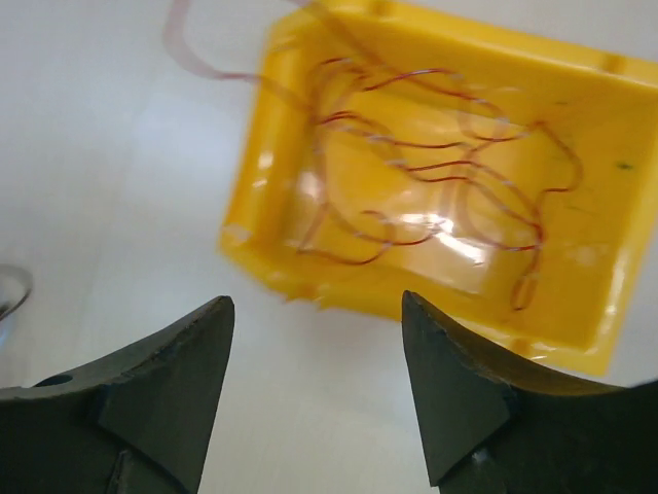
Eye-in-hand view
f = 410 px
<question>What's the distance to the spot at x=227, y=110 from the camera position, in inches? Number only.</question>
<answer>9</answer>
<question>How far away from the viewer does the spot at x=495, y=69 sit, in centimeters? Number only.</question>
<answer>17</answer>
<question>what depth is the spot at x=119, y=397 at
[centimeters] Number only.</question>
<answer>7</answer>
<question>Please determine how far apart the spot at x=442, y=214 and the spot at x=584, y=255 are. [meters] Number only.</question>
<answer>0.08</answer>
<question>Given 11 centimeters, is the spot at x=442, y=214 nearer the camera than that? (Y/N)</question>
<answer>N</answer>
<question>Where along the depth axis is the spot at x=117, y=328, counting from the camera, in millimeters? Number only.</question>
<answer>260</answer>
